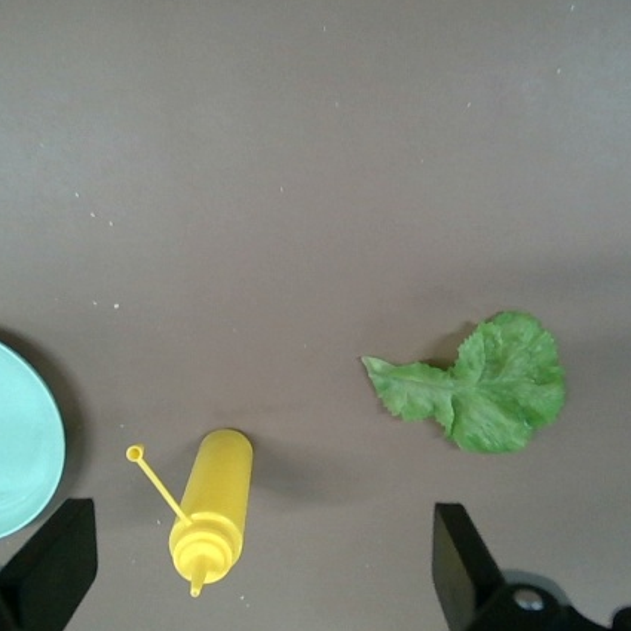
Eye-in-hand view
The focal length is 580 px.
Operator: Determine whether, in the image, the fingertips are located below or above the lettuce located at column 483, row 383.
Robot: The fingertips appear below the lettuce located at column 483, row 383 in the image.
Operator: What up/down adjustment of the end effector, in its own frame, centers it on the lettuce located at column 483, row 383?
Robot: Move the gripper 0.041 meters down.
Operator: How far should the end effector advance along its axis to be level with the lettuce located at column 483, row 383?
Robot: Close to 0.312 meters.
